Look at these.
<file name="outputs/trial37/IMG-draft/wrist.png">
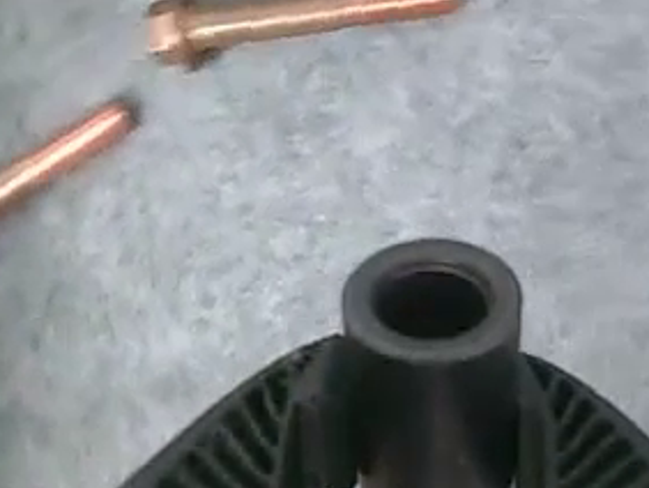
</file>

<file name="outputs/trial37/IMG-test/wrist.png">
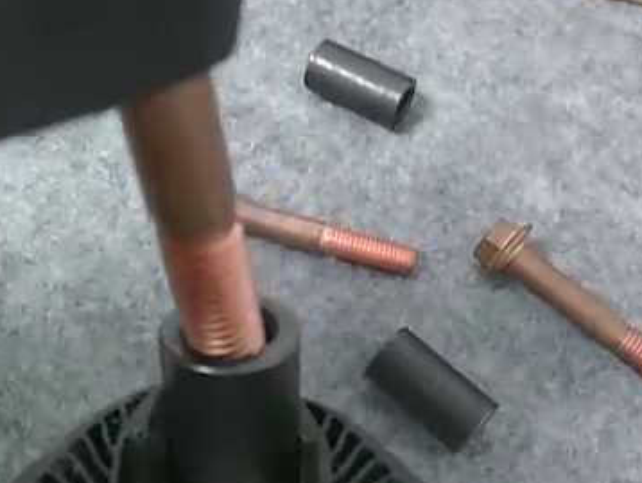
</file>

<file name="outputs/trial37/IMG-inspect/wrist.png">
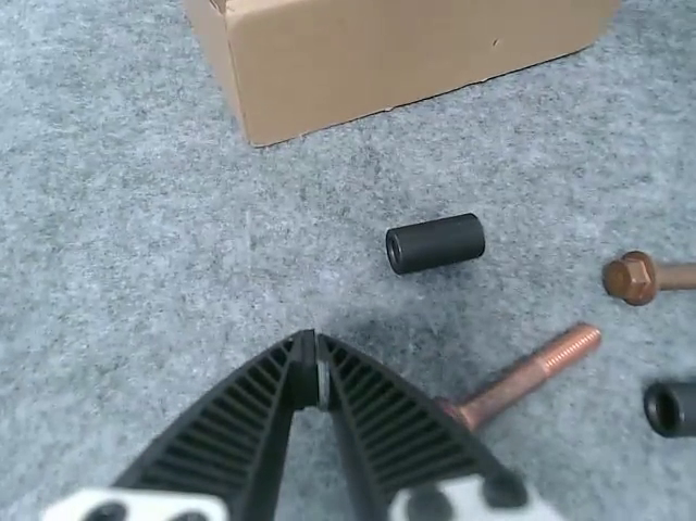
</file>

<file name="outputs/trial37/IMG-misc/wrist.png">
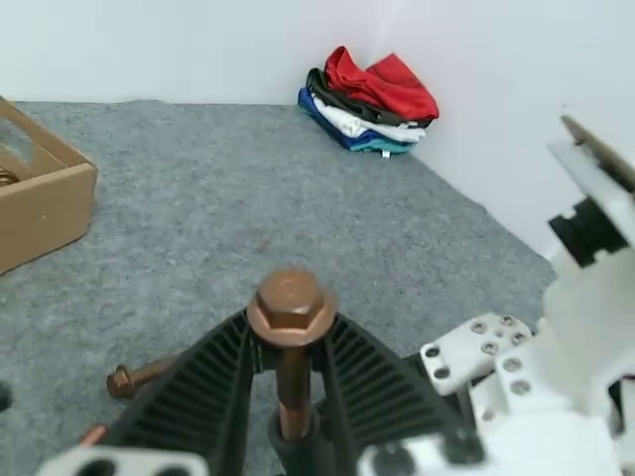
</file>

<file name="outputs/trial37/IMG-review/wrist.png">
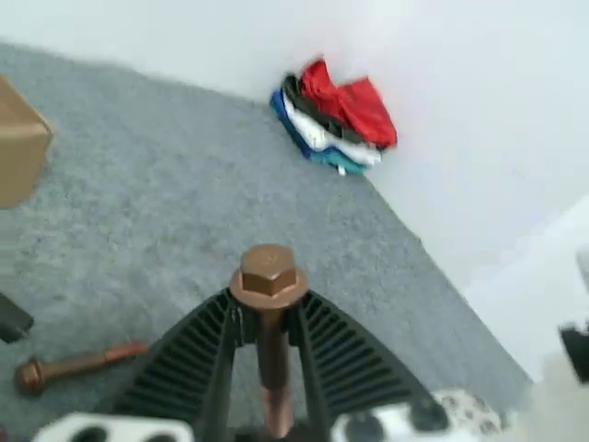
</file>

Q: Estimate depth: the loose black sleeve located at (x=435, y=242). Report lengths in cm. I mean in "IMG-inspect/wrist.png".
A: About 18 cm
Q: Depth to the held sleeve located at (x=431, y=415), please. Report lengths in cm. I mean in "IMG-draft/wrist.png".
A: About 11 cm
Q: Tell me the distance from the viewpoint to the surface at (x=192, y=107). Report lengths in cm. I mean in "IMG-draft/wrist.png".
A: About 27 cm
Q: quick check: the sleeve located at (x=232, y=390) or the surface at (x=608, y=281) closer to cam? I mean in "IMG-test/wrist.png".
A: The sleeve located at (x=232, y=390)
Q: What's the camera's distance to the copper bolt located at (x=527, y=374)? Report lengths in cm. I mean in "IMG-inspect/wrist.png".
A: About 17 cm
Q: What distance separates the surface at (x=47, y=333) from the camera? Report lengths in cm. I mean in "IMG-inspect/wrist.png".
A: About 18 cm
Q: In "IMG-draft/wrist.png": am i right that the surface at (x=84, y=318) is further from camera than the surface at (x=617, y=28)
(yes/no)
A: Yes
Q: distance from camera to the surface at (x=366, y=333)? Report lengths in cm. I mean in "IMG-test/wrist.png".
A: About 24 cm
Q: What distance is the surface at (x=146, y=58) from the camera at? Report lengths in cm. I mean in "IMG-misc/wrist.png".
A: About 51 cm
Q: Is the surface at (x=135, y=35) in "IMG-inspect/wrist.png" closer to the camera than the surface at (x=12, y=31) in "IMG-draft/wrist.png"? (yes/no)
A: Yes
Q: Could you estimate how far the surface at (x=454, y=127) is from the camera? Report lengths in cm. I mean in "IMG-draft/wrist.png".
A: About 25 cm
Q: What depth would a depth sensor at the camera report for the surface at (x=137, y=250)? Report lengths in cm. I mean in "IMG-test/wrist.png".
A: About 26 cm
